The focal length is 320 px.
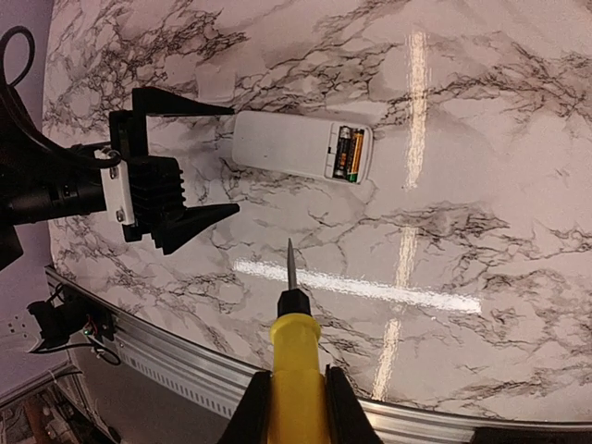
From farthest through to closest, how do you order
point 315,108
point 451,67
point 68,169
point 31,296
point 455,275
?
point 31,296 → point 315,108 → point 455,275 → point 451,67 → point 68,169

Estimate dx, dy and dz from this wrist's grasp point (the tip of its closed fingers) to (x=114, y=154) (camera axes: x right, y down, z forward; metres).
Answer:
(-0.127, -0.097, 0.108)

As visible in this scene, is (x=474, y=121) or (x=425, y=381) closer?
(x=474, y=121)

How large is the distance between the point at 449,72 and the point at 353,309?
23.6 centimetres

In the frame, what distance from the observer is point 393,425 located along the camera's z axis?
0.30 meters

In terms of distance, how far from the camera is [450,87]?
0.23m

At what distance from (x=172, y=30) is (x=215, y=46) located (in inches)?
3.19

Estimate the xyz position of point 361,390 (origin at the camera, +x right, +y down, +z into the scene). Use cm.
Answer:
(8.1, 19.1, 31.6)

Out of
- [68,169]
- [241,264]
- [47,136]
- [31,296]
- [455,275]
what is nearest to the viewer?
[68,169]

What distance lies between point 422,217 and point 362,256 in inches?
2.61

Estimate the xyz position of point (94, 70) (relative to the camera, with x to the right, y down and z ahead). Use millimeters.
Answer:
(-317, -243, 417)

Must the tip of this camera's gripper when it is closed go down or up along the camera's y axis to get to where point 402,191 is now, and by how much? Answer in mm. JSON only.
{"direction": "up", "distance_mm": 75}

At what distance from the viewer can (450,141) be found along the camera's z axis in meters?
0.24

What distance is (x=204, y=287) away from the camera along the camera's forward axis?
1.256ft

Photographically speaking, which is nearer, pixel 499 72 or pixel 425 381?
pixel 499 72

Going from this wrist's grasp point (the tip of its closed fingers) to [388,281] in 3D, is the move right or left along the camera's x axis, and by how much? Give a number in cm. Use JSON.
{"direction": "right", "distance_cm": 9.0}

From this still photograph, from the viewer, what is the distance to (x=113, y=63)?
0.39 metres

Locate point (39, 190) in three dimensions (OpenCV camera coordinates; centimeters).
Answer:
(-18.7, -2.2, 18.8)

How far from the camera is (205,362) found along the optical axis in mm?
413

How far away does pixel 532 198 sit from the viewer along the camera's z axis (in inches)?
8.38

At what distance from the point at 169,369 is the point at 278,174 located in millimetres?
373

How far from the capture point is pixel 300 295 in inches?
4.80

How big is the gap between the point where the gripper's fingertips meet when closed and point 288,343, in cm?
1.2

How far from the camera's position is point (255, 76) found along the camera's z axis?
0.30 m

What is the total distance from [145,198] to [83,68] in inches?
18.37

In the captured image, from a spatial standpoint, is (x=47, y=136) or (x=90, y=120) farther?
(x=47, y=136)

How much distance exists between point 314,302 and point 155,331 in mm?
285
